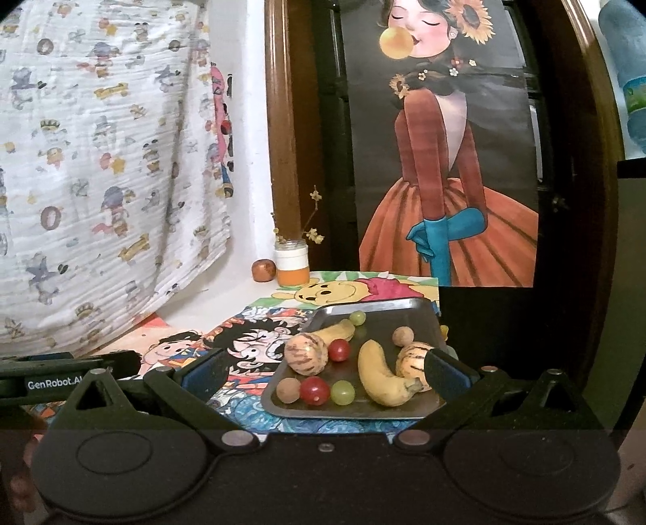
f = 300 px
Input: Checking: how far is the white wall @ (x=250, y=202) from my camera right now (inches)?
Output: About 32.5 in.
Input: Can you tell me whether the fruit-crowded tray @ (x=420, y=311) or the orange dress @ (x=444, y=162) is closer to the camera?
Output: The fruit-crowded tray.
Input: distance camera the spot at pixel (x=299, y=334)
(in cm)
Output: About 35.4 cm.
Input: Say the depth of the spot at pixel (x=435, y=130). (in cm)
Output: About 80.7 cm.
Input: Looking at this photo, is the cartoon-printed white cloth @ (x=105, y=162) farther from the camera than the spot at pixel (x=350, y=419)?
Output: Yes.
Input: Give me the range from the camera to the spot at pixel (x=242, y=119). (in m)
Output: About 0.747 m.
